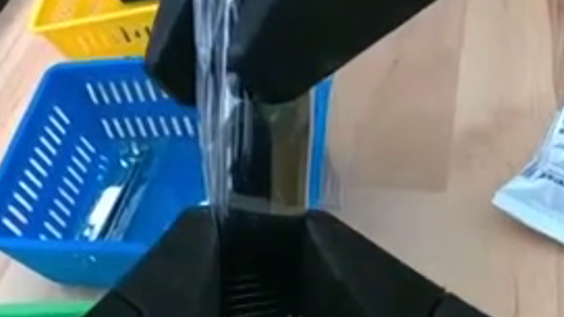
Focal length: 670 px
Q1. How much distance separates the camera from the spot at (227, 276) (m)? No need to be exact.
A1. 0.10m

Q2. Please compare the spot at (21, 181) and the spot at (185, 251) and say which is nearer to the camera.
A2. the spot at (185, 251)

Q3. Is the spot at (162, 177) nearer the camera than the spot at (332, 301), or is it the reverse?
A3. the spot at (332, 301)

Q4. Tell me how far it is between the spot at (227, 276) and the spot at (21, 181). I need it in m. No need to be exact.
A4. 0.24m

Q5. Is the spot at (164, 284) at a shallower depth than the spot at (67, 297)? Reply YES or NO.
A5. YES

